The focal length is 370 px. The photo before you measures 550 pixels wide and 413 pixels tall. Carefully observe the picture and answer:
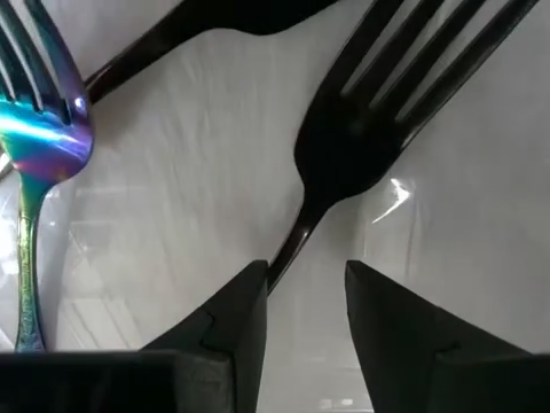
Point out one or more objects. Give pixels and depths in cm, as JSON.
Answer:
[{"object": "iridescent blue fork", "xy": [34, 149], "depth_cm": 8.4}]

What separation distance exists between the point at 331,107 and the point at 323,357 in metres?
0.10

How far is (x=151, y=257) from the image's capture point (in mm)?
112

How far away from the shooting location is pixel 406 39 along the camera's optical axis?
0.07 metres

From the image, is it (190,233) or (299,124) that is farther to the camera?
(190,233)

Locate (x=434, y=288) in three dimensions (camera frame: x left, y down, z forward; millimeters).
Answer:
(-49, 25, 114)

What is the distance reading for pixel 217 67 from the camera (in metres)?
0.08

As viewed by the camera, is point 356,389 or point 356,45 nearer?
point 356,45

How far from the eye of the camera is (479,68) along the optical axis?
0.251 feet

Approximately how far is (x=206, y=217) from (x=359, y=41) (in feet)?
0.19

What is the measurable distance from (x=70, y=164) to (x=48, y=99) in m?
0.02

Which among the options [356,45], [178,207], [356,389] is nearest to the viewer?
[356,45]

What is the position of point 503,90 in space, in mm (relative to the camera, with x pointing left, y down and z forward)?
(-49, -25, 79)

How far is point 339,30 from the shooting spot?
0.07 meters

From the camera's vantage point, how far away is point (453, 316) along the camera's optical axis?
70mm

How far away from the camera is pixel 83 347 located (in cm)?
14.2

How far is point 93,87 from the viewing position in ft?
0.27

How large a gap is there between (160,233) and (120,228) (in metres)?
0.01
